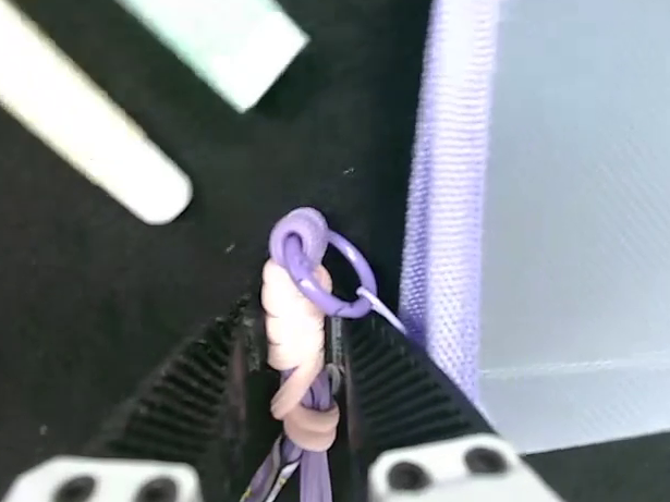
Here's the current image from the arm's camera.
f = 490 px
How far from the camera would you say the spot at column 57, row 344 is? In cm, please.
The camera is 12.0 cm from the spot at column 57, row 344.
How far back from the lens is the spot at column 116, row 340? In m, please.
It's roughly 0.121 m from the lens.
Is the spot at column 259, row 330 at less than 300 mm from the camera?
yep
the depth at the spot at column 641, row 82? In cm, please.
Roughly 12.0 cm.
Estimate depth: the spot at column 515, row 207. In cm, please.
12.6 cm.
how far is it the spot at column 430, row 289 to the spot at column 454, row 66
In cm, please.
4.9 cm
